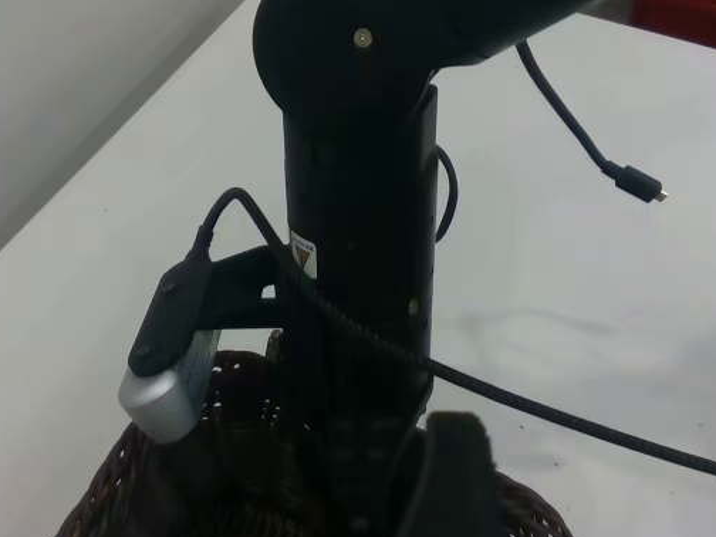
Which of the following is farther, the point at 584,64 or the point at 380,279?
the point at 584,64

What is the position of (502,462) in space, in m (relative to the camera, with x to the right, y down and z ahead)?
(0.090, 0.121, 0.540)

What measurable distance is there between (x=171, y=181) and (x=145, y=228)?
5.1cm

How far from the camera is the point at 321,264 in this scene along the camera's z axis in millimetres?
341

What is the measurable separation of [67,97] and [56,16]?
7.5 centimetres

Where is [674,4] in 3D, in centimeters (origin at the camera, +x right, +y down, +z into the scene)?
(37.1, -30.9, 103.6)

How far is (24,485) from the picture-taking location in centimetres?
54.6

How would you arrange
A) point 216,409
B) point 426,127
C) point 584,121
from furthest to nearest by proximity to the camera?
1. point 584,121
2. point 216,409
3. point 426,127

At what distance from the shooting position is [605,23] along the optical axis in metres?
0.800

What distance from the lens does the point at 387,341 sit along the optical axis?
14.00 inches

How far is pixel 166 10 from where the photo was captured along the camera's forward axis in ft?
2.846

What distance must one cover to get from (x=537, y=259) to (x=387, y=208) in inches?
13.29

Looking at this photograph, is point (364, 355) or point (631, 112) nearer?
point (364, 355)

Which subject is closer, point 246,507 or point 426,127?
point 426,127

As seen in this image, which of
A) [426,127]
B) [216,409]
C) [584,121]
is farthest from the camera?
[584,121]

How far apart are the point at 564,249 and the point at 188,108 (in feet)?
1.129

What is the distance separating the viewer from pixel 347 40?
0.916 ft

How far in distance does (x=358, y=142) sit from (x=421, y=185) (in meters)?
0.034

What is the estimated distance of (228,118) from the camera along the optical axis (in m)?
0.748

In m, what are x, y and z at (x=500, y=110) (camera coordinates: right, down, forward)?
(0.120, -0.134, 0.737)

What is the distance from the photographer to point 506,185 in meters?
0.683

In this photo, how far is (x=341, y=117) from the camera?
29.5 cm

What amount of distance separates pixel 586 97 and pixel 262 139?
0.902ft
